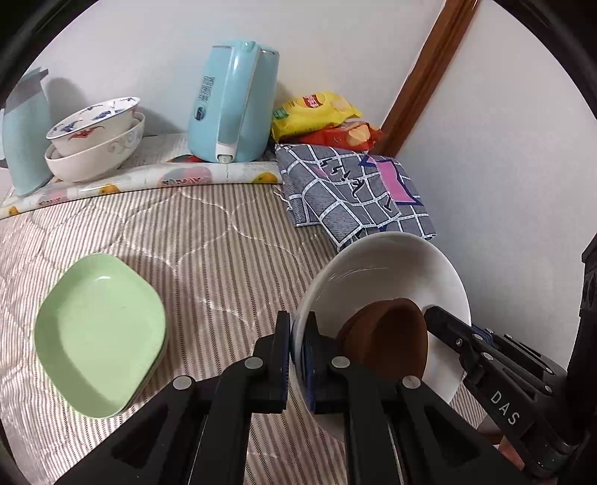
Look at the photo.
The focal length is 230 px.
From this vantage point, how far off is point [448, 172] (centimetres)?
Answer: The depth is 41.8 centimetres.
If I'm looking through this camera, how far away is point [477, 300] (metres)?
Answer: About 0.381 metres.
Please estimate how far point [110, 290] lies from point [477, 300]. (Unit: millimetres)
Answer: Looks like 627 millimetres.
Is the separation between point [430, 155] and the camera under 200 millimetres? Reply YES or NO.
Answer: NO
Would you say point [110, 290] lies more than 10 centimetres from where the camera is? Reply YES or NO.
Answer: YES
